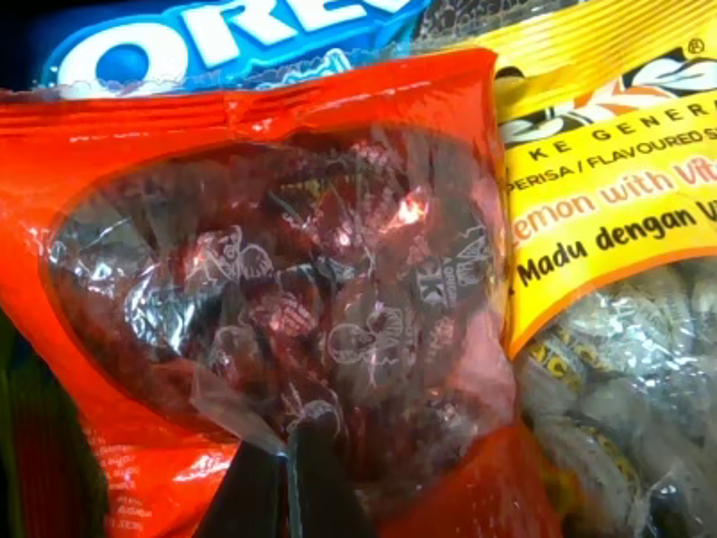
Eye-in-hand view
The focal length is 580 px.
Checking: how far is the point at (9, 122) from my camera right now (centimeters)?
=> 8.6 cm
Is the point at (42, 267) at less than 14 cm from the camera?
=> Yes
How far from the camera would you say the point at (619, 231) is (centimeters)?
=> 11.9 cm
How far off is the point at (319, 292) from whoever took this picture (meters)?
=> 0.094 m
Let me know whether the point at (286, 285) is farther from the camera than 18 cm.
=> No
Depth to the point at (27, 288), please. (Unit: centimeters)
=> 8.3 cm
